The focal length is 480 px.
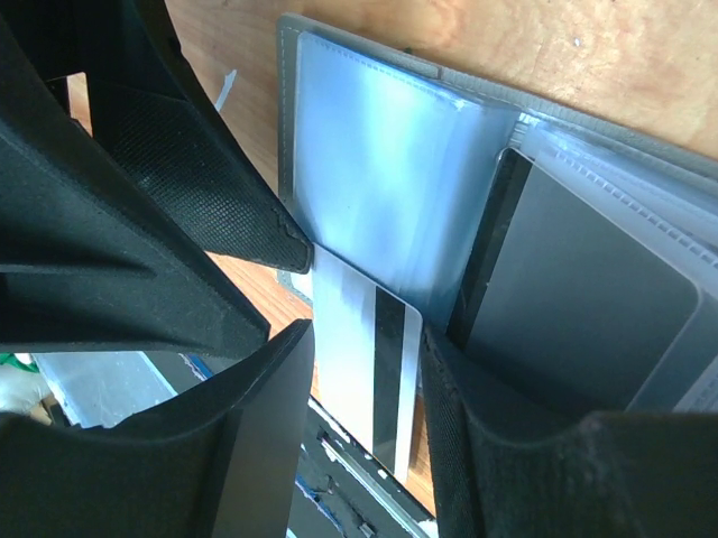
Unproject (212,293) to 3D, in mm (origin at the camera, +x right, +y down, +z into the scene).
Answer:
(-37, 6, 123)

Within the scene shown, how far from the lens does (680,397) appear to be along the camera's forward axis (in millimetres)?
92

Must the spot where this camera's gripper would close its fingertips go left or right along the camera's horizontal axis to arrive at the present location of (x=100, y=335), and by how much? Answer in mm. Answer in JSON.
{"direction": "left", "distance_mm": 69}

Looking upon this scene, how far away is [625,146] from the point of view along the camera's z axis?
95mm

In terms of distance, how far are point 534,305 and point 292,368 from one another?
0.060 meters

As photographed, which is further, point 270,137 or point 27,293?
point 270,137

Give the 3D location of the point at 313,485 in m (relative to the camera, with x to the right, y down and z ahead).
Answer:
(-0.023, 0.114, 0.255)

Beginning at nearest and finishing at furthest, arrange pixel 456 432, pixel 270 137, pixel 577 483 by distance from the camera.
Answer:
pixel 577 483 → pixel 456 432 → pixel 270 137

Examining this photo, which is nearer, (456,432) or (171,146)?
(456,432)

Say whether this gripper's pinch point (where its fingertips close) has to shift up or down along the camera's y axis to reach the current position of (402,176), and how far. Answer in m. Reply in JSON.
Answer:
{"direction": "up", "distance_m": 0.043}

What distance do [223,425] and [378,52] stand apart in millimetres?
98

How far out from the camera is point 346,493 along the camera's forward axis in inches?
9.35

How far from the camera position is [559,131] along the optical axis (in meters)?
0.103

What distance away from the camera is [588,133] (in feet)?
0.328

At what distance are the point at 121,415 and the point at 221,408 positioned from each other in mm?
506

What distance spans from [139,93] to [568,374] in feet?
0.470

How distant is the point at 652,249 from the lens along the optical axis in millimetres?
91

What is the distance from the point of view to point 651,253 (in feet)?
0.298

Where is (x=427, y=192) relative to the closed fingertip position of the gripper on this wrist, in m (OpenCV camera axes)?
(0.016, -0.038, -0.026)

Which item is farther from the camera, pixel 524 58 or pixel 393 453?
pixel 393 453

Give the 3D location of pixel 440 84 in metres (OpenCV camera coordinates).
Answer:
(0.019, -0.044, 0.113)

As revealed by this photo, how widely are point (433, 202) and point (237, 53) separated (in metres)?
0.104

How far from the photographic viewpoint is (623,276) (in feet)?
0.315

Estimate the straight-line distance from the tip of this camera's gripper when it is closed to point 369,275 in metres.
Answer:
0.017

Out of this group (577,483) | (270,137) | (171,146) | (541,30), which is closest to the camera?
(577,483)

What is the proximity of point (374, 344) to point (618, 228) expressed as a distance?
91 millimetres

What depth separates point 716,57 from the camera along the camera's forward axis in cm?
8.2
